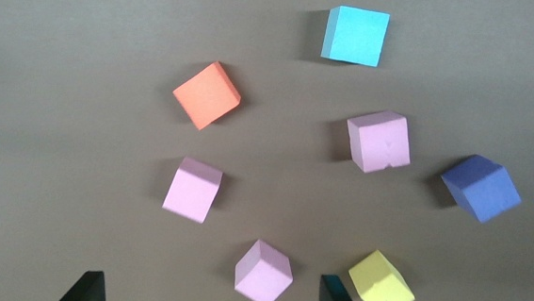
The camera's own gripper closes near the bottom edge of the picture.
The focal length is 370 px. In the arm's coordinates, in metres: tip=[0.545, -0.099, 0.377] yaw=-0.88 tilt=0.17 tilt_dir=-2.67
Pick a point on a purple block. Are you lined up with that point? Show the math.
Purple block: pixel (196, 184)
Going straight down, the gripper lands at: (237, 131)
Gap right in the picture ≈ -0.054 m
Gap up in the picture ≈ -0.059 m
Picture right, in the arm's axes = (cos(yaw), sin(yaw)) = (cos(-0.88), sin(-0.88)) = (0.637, -0.771)
Picture up, in the arm's axes = (-sin(yaw), cos(yaw)) = (0.771, 0.637)
Move = gap right · picture right + gap up · picture up = -0.054 · (0.637, -0.771) + (-0.059) · (0.771, 0.637) = (-0.080, 0.004) m
New position = tip + move = (0.545, -0.099) + (-0.080, 0.004) = (0.465, -0.095) m
Length of the move = √((-0.080)² + 0.004²) = 0.080 m
Lined up (within 0.02 m)? 0.080 ≥ 0.02, so no
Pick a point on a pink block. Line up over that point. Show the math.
Pink block: pixel (263, 273)
Going straight down, the gripper lands at: (237, 131)
Gap right in the picture ≈ 0.035 m
Gap up in the picture ≈ -0.200 m
Picture right, in the arm's axes = (cos(yaw), sin(yaw)) = (cos(-0.88), sin(-0.88)) = (0.637, -0.771)
Picture up, in the arm's axes = (-sin(yaw), cos(yaw)) = (0.771, 0.637)
Move = gap right · picture right + gap up · picture up = 0.035 · (0.637, -0.771) + (-0.200) · (0.771, 0.637) = (-0.132, -0.154) m
New position = tip + move = (0.545, -0.099) + (-0.132, -0.154) = (0.413, -0.253) m
Length of the move = √((-0.132)² + (-0.154)²) = 0.203 m
Lined up before the move (within 0.02 m)? 0.203 ≥ 0.02, so no
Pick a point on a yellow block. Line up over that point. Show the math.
Yellow block: pixel (380, 283)
Going straight down, the gripper lands at: (237, 131)
Gap right in the picture ≈ 0.204 m
Gap up in the picture ≈ -0.215 m
Picture right, in the arm's axes = (cos(yaw), sin(yaw)) = (cos(-0.88), sin(-0.88)) = (0.637, -0.771)
Picture up, in the arm's axes = (-sin(yaw), cos(yaw)) = (0.771, 0.637)
Move = gap right · picture right + gap up · picture up = 0.204 · (0.637, -0.771) + (-0.215) · (0.771, 0.637) = (-0.036, -0.294) m
New position = tip + move = (0.545, -0.099) + (-0.036, -0.294) = (0.509, -0.393) m
Length of the move = √((-0.036)² + (-0.294)²) = 0.296 m
Lined up before the move (within 0.02 m)? 0.296 ≥ 0.02, so no
